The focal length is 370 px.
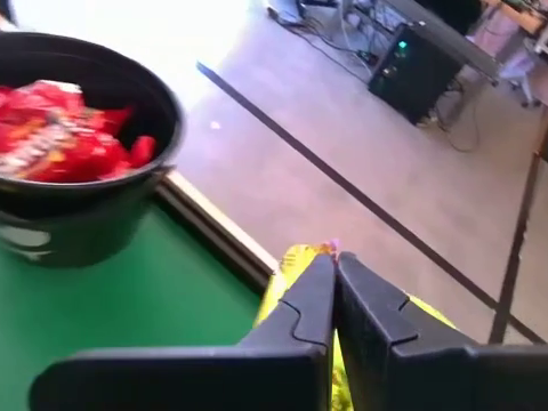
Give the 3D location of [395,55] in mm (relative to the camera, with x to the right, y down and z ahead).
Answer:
(841, -1037, 2490)

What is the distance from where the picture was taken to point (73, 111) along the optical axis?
248mm

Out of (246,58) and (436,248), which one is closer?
(436,248)

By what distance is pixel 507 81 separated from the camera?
3934mm

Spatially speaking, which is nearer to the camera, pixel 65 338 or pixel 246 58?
pixel 65 338

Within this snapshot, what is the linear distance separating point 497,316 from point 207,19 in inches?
95.54

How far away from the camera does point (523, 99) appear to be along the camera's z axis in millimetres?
3871

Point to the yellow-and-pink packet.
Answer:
(293,265)

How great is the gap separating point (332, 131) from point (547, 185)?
6.429ft

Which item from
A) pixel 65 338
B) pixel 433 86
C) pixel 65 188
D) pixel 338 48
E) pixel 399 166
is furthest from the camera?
pixel 338 48

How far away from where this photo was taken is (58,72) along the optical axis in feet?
0.93

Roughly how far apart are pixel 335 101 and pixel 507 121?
6.651 ft

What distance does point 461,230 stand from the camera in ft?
6.53

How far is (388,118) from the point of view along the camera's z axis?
98.41 inches

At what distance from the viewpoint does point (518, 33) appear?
92.40 inches

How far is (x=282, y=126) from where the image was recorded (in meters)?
2.00

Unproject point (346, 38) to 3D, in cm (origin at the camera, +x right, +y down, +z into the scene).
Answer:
(60.6, -139.0, 302.8)

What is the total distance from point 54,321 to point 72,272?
0.04 meters
